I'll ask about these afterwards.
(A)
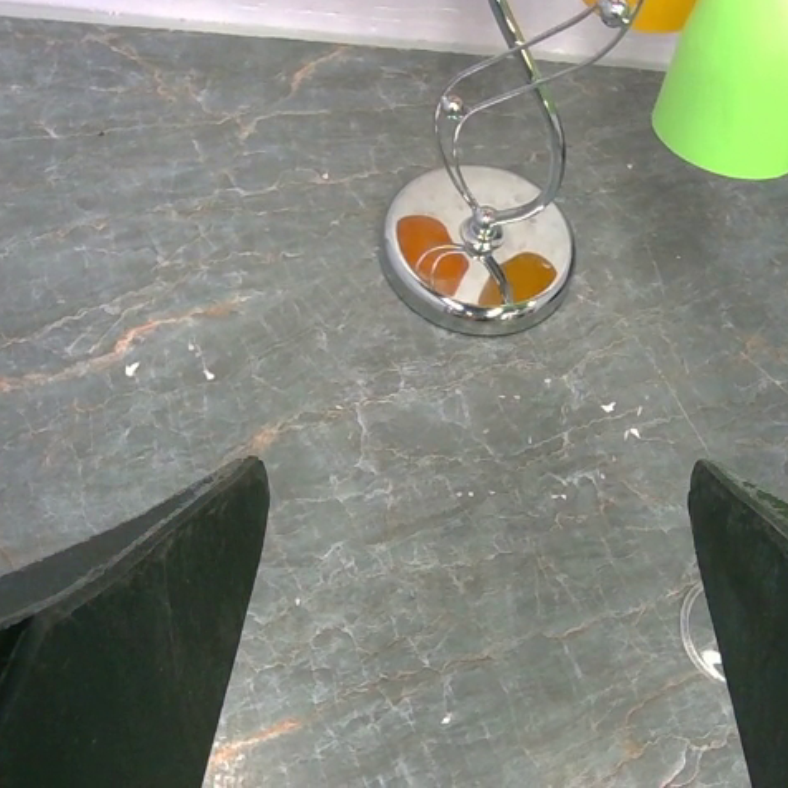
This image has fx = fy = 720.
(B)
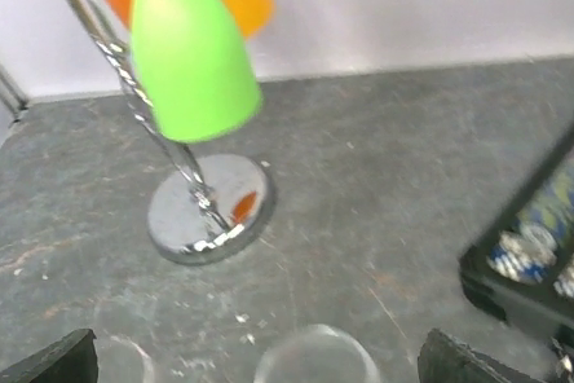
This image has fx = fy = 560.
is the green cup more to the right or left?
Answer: left
